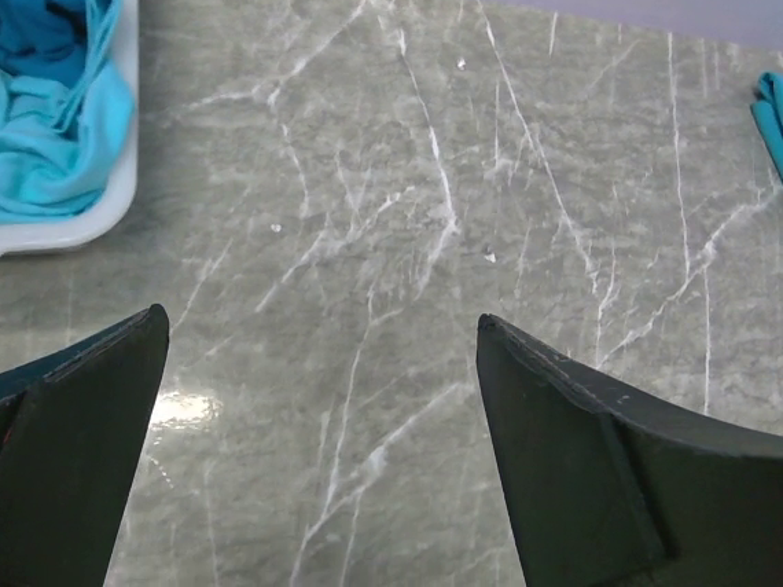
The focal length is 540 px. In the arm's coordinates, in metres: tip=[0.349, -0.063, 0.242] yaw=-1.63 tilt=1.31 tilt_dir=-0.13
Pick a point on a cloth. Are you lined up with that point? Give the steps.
Cloth: pixel (28, 153)
Going straight down, the gripper lands at: (247, 425)
Offset right in the image ~ -0.130 m
Offset up in the image ~ 0.115 m
Image right, in the arm's axes = (cos(yaw), sin(yaw)) = (cos(-1.63), sin(-1.63)) = (-0.059, -0.998)
Image up, in the arm's axes = (-sin(yaw), cos(yaw)) = (0.998, -0.059)
Move = offset right * image right + offset up * image up = -0.130 * (-0.059, -0.998) + 0.115 * (0.998, -0.059) = (0.122, 0.123) m
Goal = tip + move = (0.349, -0.063) + (0.122, 0.123) = (0.471, 0.060) m
Length of the move = sqrt(0.122**2 + 0.123**2) = 0.173 m
Lined up (within 0.02 m)? 0.173 >= 0.02, so no
